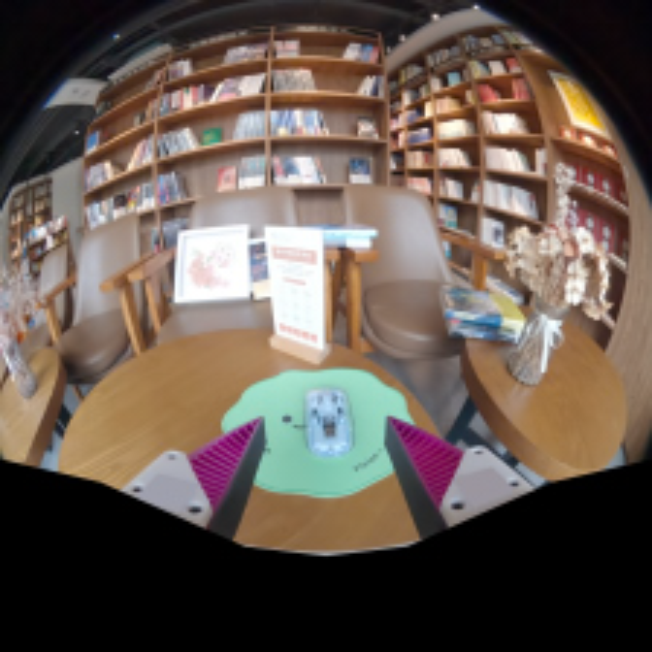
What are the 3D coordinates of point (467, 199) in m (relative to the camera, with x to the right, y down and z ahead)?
(1.609, -1.436, 2.321)

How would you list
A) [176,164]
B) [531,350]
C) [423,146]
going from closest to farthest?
[531,350], [176,164], [423,146]

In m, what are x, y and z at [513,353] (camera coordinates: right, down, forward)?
(0.352, 0.054, 0.380)

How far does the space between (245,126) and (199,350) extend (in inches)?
67.14

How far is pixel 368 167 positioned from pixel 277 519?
2151 mm

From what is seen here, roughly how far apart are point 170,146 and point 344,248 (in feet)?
5.54

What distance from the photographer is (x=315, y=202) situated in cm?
191.4

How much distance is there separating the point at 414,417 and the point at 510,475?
0.27 metres

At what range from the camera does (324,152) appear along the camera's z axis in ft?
5.65

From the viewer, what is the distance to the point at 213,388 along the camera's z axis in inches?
14.45

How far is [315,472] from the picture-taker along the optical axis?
25.4 centimetres

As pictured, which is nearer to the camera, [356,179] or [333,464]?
[333,464]

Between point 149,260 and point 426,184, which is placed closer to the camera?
point 149,260

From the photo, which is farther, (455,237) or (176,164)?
(176,164)

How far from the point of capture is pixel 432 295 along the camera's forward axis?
93.9 cm

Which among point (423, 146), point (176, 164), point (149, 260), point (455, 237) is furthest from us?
point (423, 146)

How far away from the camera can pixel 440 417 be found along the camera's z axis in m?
1.07

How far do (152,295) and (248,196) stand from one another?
1.795 ft

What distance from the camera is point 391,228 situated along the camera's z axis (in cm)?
104.5

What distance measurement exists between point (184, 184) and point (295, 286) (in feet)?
6.34

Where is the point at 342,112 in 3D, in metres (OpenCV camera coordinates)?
(0.129, -1.763, 1.541)

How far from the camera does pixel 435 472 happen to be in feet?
0.29

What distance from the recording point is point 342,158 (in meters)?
1.77
